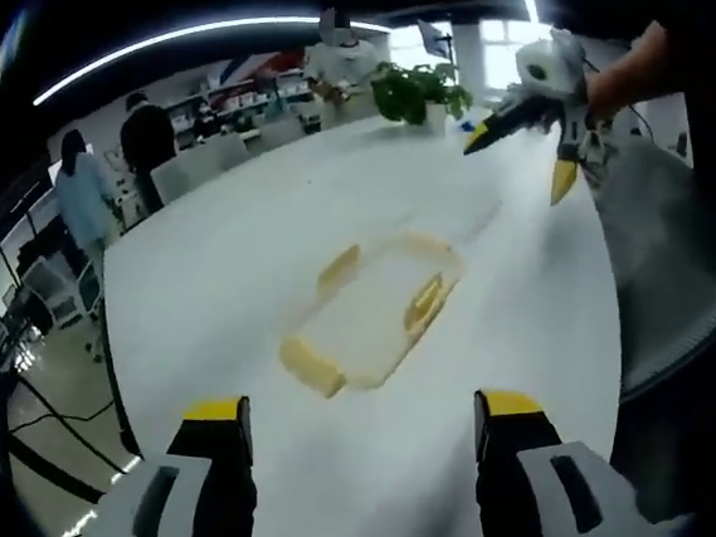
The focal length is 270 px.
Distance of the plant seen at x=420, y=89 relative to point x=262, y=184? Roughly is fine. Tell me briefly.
Around 60 cm, point to point.

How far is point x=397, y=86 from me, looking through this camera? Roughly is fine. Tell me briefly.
Close to 75 cm.

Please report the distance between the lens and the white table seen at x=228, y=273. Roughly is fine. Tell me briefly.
The white table seen at x=228, y=273 sits about 34 cm away.

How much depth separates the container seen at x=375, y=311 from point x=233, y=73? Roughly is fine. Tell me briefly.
Around 340 cm deeper.

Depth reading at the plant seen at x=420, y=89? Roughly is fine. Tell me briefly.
I'd say 73 cm.

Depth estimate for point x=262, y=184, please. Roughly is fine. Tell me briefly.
Roughly 66 cm from the viewpoint.

